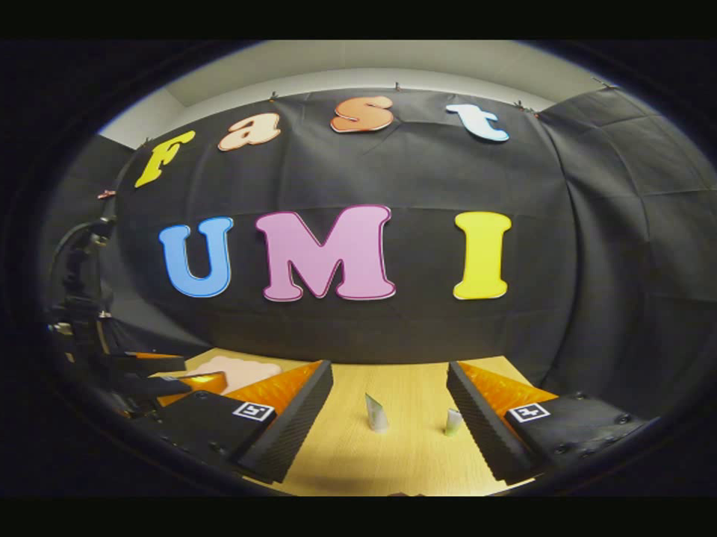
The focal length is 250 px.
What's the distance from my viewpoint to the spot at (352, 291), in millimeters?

634 mm

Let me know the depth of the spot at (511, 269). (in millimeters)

599 mm

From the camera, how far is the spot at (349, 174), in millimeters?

609 mm

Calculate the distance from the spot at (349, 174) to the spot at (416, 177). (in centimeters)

18.4 cm

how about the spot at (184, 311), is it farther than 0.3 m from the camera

Yes

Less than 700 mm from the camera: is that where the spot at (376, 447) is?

Yes

